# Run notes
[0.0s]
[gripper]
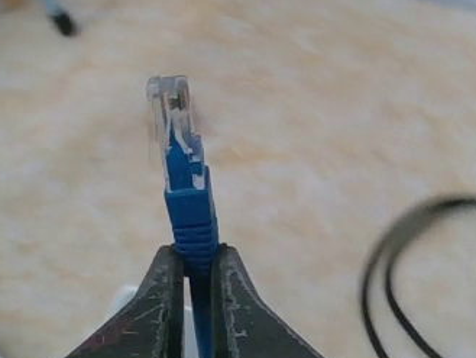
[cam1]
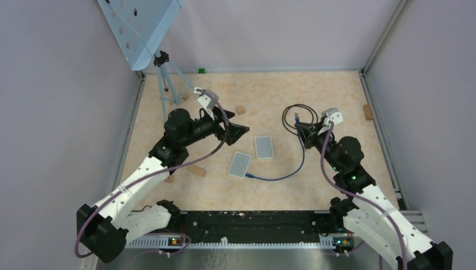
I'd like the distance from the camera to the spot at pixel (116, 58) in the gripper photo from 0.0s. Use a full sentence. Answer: By my estimate, the spot at pixel (116, 58) in the gripper photo from 0.0s is 23.5 in from the camera.
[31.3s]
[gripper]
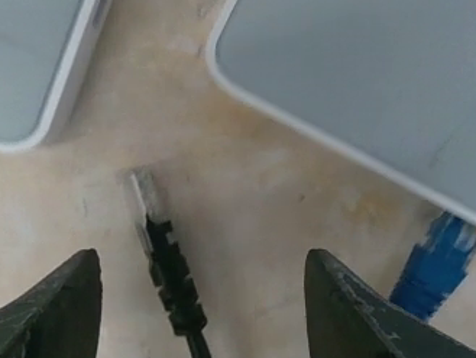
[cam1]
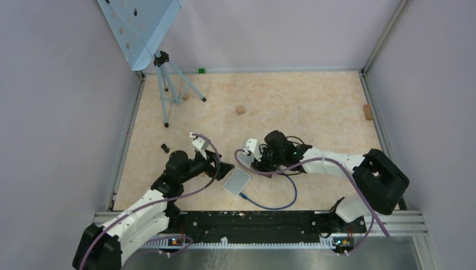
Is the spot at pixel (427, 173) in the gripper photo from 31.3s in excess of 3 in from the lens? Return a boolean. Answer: true
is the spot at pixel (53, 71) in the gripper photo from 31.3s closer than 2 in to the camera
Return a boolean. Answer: false
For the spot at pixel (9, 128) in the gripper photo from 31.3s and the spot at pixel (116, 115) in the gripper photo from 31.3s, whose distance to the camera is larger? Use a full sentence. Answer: Measured from the camera, the farther of the spot at pixel (9, 128) in the gripper photo from 31.3s and the spot at pixel (116, 115) in the gripper photo from 31.3s is the spot at pixel (116, 115) in the gripper photo from 31.3s.
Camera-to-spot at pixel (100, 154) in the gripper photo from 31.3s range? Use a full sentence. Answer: The z-distance from the camera to the spot at pixel (100, 154) in the gripper photo from 31.3s is 6.7 in.
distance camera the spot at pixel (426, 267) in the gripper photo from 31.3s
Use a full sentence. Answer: The estimated depth of the spot at pixel (426, 267) in the gripper photo from 31.3s from the camera is 6.5 in.
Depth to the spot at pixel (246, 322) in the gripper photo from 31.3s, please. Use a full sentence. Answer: The estimated depth of the spot at pixel (246, 322) in the gripper photo from 31.3s from the camera is 7.0 in.
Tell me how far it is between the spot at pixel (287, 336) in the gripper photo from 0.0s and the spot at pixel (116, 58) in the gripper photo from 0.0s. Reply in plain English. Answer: Straight-line distance, the spot at pixel (287, 336) in the gripper photo from 0.0s to the spot at pixel (116, 58) in the gripper photo from 0.0s: 21.1 in.
